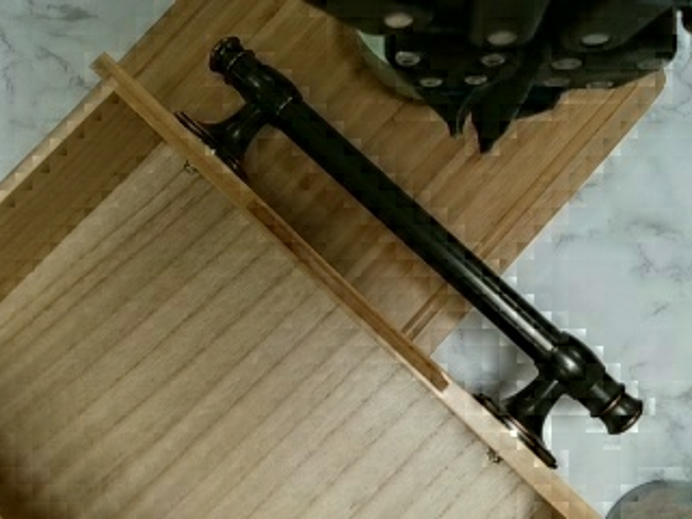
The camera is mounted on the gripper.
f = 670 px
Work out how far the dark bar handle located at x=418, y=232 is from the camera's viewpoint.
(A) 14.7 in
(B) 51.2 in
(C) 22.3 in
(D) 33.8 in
(A) 14.7 in

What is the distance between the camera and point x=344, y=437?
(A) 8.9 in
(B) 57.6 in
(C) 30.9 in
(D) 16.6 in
(D) 16.6 in

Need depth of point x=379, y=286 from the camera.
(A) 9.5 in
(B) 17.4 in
(B) 17.4 in

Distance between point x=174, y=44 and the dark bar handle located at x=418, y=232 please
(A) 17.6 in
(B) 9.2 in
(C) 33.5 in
(B) 9.2 in

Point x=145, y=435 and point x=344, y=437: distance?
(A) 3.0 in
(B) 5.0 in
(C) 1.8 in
(B) 5.0 in

